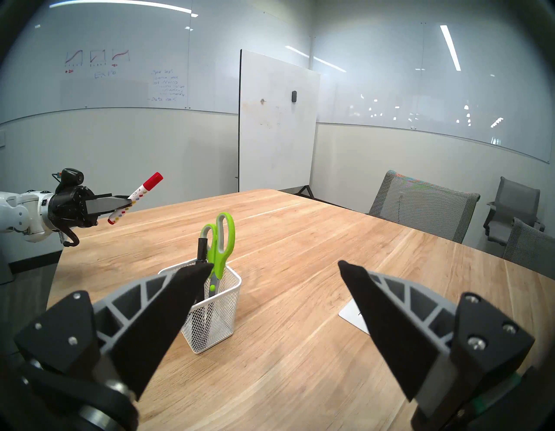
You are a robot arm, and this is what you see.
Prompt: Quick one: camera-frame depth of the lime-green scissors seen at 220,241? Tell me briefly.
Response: About 0.33 m from the camera.

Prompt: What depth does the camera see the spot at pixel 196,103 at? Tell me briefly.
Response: Around 1.97 m.

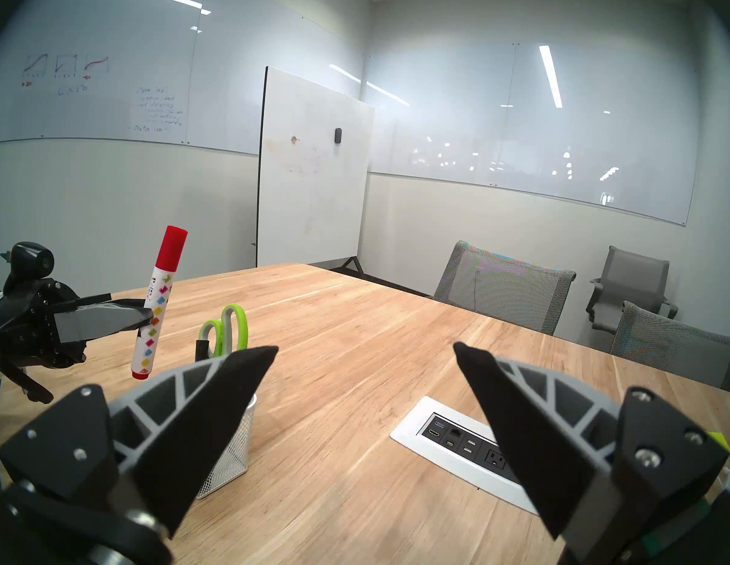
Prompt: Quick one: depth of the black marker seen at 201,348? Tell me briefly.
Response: About 0.32 m from the camera.

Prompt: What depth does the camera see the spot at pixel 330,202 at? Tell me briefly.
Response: Around 2.62 m.

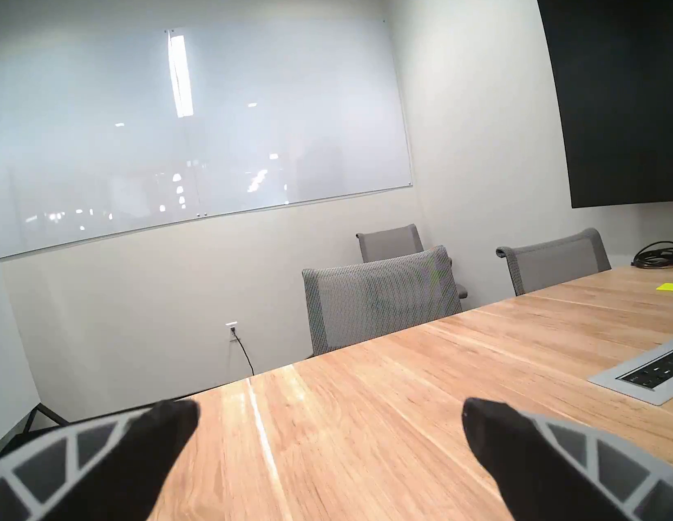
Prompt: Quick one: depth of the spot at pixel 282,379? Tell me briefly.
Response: About 0.78 m from the camera.

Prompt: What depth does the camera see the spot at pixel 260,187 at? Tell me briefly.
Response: Around 2.57 m.

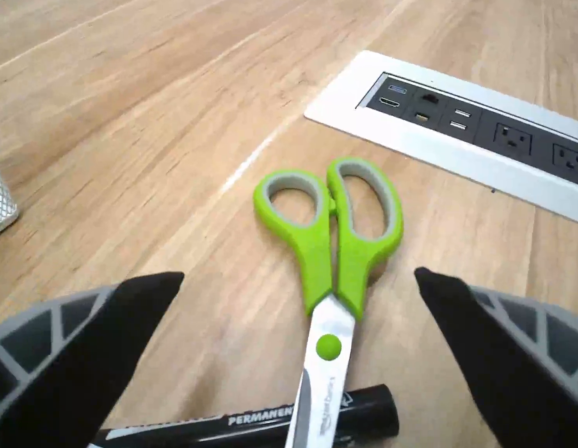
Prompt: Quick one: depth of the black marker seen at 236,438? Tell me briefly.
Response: About 0.12 m from the camera.

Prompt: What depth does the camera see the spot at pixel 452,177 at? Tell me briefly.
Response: Around 0.23 m.

